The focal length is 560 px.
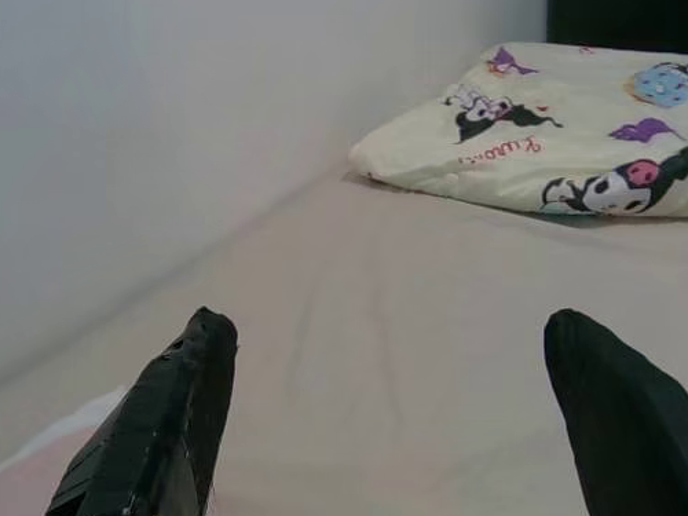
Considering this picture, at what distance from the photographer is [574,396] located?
0.096 m

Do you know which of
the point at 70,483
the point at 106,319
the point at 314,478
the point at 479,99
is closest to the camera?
the point at 70,483

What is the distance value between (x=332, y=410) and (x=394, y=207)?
443mm

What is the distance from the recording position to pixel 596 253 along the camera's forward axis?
0.821m

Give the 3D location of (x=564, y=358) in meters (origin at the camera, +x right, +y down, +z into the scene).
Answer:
(0.040, 0.018, 0.101)

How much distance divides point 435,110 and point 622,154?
360mm

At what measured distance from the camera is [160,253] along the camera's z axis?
86.3 centimetres

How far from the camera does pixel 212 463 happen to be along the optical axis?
0.087 metres

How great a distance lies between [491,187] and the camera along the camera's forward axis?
930 mm

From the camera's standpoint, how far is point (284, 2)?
0.913m

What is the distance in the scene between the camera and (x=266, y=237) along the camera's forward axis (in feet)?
3.089

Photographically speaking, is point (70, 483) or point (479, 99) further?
point (479, 99)

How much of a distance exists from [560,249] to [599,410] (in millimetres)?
801

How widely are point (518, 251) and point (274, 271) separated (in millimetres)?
372

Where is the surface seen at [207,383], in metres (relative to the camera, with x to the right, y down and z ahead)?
(-0.021, 0.019, 0.085)

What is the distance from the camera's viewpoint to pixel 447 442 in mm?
581

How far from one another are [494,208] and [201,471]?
0.905 metres

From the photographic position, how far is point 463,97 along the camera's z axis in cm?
116.8

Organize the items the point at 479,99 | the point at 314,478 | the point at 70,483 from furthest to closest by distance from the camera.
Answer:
the point at 479,99 > the point at 314,478 > the point at 70,483

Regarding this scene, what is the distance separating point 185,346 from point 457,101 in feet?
3.745

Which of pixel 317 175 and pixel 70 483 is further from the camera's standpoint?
pixel 317 175

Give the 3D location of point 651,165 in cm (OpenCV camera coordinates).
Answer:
(45.4, -13.6, 83.7)

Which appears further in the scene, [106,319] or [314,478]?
[106,319]
